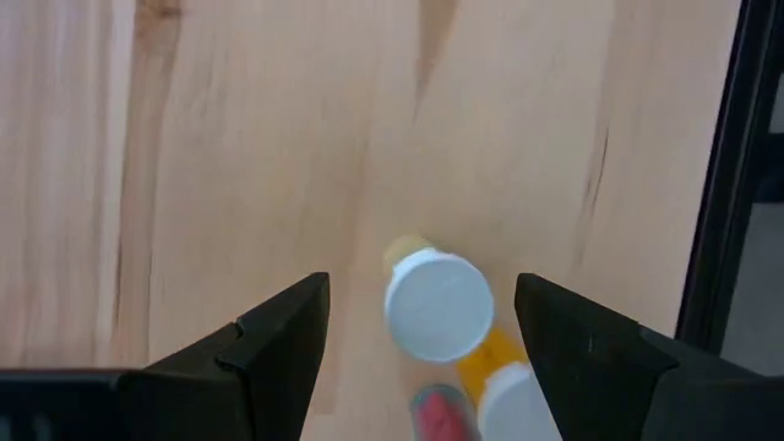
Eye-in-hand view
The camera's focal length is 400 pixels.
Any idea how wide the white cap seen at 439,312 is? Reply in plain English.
The estimated width of the white cap seen at 439,312 is 1.1 inches.

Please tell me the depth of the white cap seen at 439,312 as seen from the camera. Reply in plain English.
The camera depth at the white cap seen at 439,312 is 3.9 inches.

